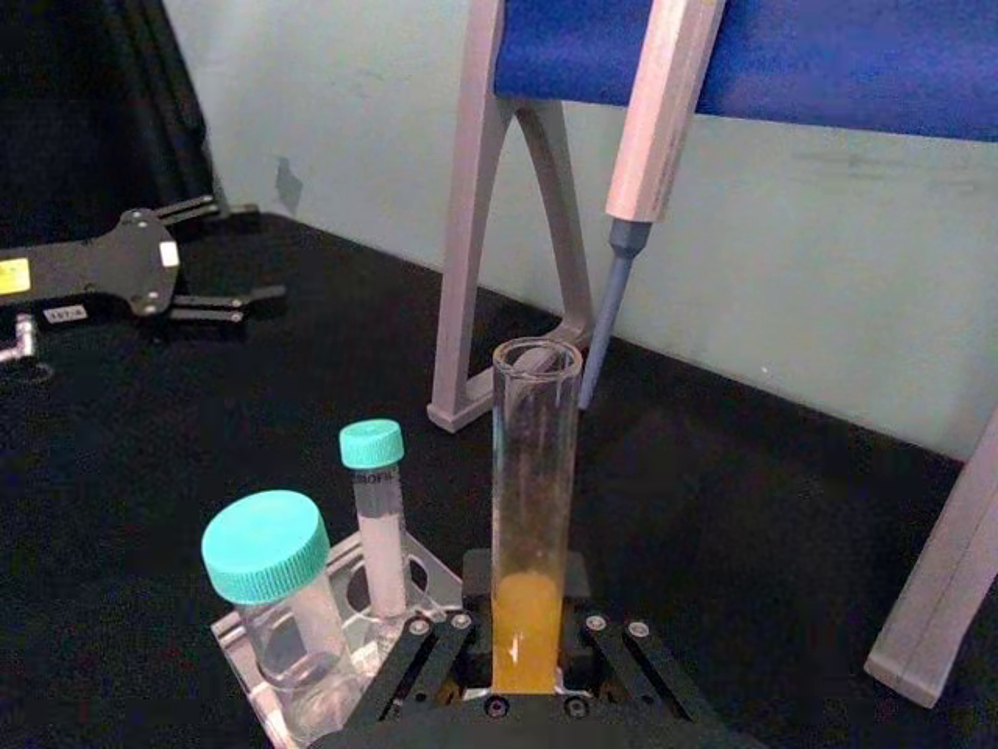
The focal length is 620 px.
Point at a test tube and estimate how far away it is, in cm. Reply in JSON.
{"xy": [535, 406], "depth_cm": 11.2}
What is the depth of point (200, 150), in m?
0.882
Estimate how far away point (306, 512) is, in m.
0.183
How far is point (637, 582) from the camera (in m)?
0.302
